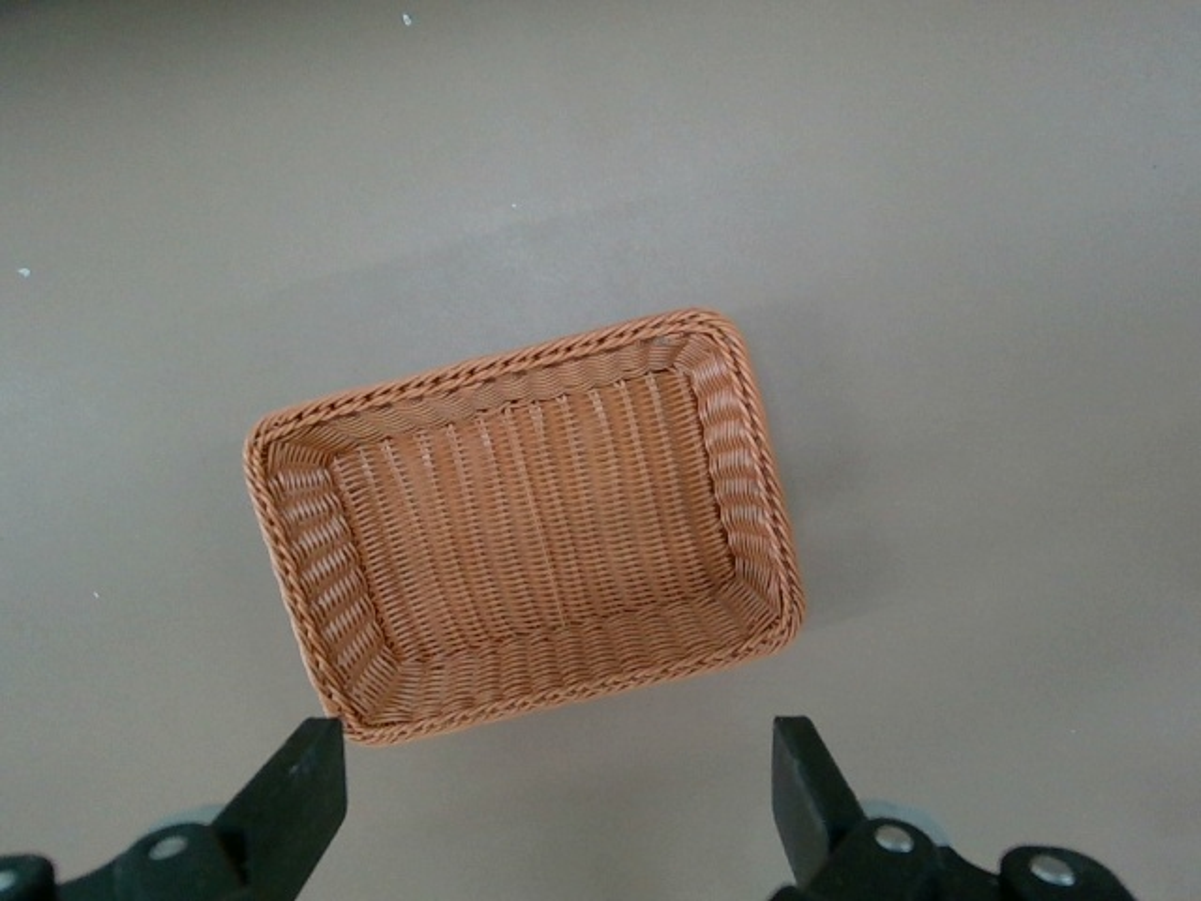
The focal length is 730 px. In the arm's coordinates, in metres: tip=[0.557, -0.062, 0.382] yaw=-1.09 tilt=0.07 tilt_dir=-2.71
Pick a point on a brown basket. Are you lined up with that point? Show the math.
Brown basket: pixel (548, 524)
Going straight down, the gripper lands at: (594, 462)
Gap right in the picture: about -0.034 m
Gap up in the picture: about -0.046 m
Picture right, in the arm's axes = (cos(yaw), sin(yaw)) = (cos(-1.09), sin(-1.09)) = (0.462, -0.887)
Picture up, in the arm's axes = (-sin(yaw), cos(yaw)) = (0.887, 0.462)
Move = gap right * picture right + gap up * picture up = -0.034 * (0.462, -0.887) + (-0.046) * (0.887, 0.462) = (-0.057, 0.009) m
Goal = tip + move = (0.557, -0.062) + (-0.057, 0.009) = (0.500, -0.053) m
Distance to move = sqrt((-0.057)^2 + 0.009^2) = 0.058 m
Lined up (within 0.02 m)? 0.058 >= 0.02, so no
